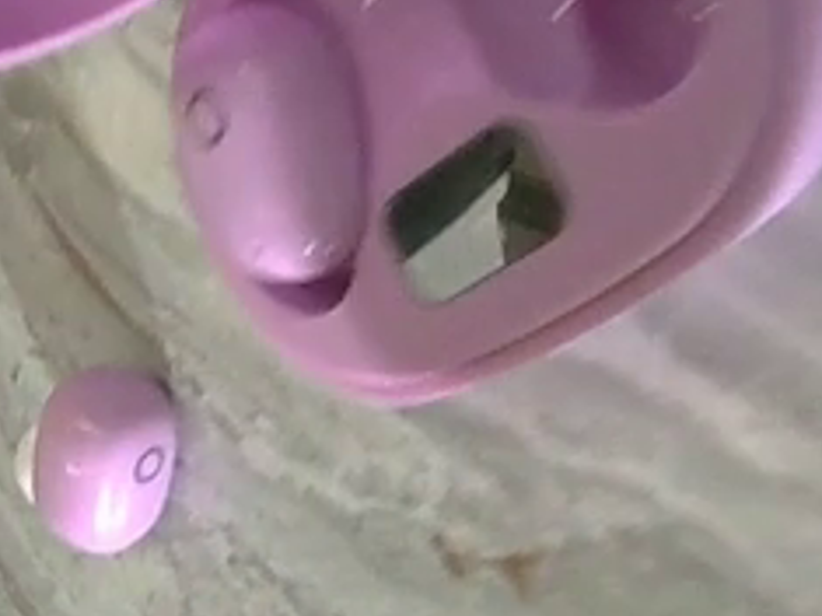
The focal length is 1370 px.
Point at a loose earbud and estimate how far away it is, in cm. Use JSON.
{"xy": [103, 456], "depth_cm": 14.7}
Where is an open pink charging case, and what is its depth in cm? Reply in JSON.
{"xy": [568, 29], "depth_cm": 8.6}
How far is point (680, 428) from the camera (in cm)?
10.6
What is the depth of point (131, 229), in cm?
15.4
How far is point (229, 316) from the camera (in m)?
0.144
